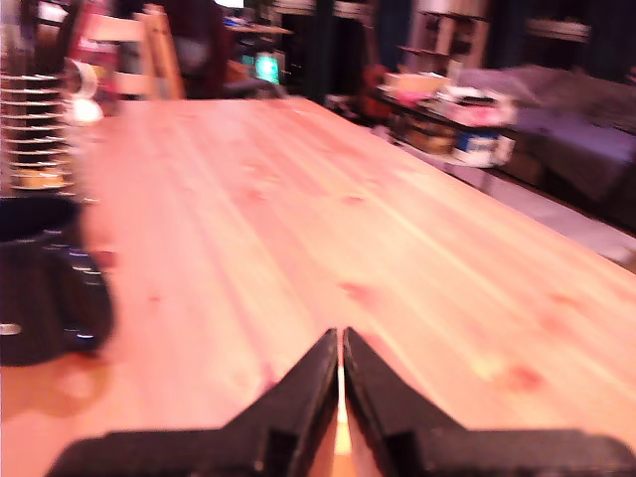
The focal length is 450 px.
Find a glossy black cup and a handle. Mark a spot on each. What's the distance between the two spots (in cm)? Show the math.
Glossy black cup: at (56, 308), depth ≈ 30.7 cm
Handle: at (86, 332), depth ≈ 31.8 cm
Gap in the image plane ≈ 2.4 cm
Depth gap = 31.8 − 30.7 = 1.1 cm
Distance = √(gap in the image plane² + depth gap²) = √(2.4² + 1.1²) = 2.6 cm
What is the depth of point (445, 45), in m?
3.362
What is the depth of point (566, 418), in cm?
30.9
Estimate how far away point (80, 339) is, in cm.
32.1
